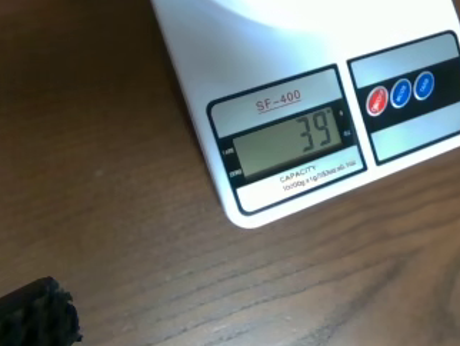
The overall length of the grey display at (300, 136) works out to 50 millimetres.
The grey display at (300, 136) is approximately 18 millimetres in width.
From the look of it, the scale at (322, 62) is 225 millimetres from the camera.
The Euclidean distance from the scale at (322, 62) to the grey display at (300, 136) measures 38 millimetres.
The grey display at (300, 136) is at a depth of 222 millimetres.
